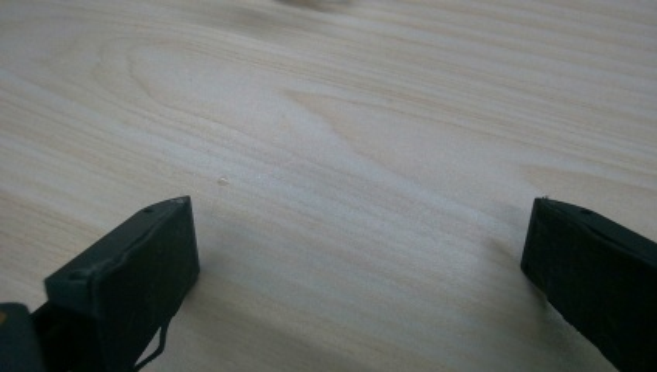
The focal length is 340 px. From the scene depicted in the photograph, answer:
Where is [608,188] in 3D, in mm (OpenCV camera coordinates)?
(91, 1, 108)

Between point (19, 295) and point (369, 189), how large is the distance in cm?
10.5

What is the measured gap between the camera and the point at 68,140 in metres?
0.118

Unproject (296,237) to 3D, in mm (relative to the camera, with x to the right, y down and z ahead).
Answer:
(-9, 16, 101)

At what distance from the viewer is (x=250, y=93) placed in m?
0.127

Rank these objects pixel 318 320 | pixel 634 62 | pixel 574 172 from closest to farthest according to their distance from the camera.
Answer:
pixel 318 320
pixel 574 172
pixel 634 62

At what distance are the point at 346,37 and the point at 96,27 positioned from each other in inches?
4.27

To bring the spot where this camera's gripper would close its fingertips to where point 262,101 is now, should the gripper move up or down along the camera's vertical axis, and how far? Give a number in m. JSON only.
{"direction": "up", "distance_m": 0.038}

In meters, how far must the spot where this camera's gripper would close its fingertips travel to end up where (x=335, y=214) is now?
0.011

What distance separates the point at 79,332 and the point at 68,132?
3.77 inches

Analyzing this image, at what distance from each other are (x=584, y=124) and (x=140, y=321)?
0.147m

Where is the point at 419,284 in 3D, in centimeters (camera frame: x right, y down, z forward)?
(2.6, 2.8, 9.5)

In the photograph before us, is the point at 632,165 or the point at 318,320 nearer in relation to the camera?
the point at 318,320

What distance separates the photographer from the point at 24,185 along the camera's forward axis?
11.0cm

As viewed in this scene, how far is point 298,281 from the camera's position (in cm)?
9.5

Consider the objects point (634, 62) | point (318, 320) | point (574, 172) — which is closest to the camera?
point (318, 320)

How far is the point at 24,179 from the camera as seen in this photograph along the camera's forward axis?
11.1cm

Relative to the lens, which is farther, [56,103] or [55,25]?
[55,25]

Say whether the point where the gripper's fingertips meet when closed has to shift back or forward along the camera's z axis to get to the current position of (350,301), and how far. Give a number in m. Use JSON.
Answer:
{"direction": "back", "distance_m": 0.020}

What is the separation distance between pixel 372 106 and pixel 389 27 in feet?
0.146

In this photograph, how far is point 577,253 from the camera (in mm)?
69

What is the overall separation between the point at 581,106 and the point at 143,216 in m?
0.147

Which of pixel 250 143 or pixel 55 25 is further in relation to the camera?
pixel 55 25

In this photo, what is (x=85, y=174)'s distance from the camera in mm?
111

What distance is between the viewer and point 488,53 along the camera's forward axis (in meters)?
0.136

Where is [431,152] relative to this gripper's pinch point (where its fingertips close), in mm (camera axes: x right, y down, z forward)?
(26, -18, 2)

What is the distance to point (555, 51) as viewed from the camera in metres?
0.137
